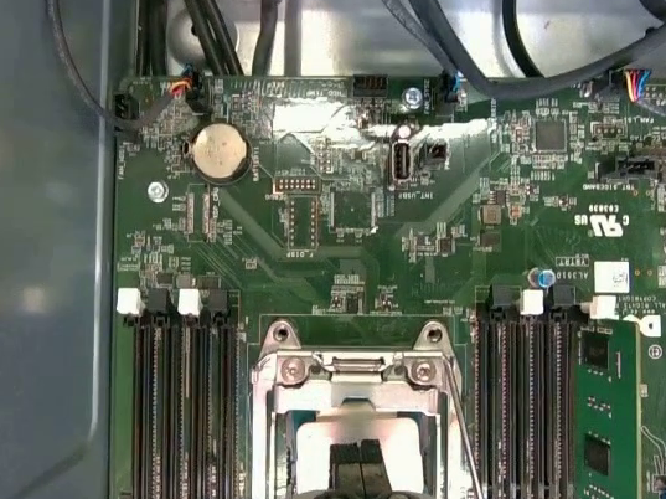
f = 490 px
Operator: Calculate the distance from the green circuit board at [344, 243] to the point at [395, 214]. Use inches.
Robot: About 0.9 inches.
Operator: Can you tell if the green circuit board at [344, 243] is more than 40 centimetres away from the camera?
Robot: Nope.
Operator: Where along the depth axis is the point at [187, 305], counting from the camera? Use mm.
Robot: About 162 millimetres.
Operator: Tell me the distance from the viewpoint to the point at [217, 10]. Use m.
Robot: About 0.197 metres.
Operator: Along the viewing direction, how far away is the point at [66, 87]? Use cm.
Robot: About 15.4 centimetres.
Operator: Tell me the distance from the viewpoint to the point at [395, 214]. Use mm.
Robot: About 183 millimetres.
